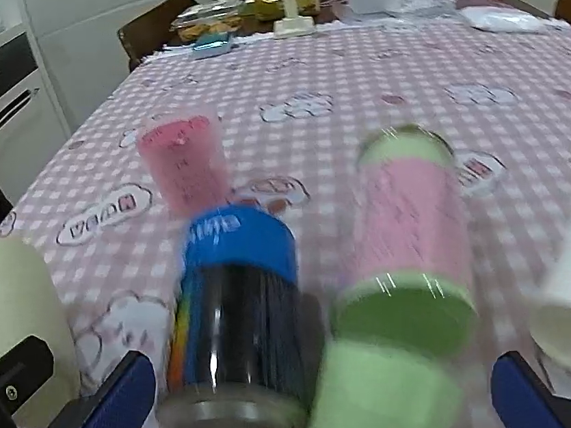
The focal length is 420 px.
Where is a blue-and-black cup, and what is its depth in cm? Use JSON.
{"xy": [238, 326], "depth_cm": 16.3}
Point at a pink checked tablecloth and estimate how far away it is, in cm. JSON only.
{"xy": [563, 121], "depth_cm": 37.6}
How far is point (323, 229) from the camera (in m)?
0.30
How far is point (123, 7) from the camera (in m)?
1.10
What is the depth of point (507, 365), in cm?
10.3
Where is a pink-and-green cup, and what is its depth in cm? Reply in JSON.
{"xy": [409, 244], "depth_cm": 18.1}
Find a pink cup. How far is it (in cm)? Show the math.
Position in the image: (183, 165)
Opposite edges: (151, 177), (223, 157)
Size in pixels = √((223 - 151)² + (177 - 157)²) = 75 px
True size ≈ 5.6 cm
Distance from the camera = focal length × true size / size in pixels = 420 × 5.6 / 75 = 31.4 cm
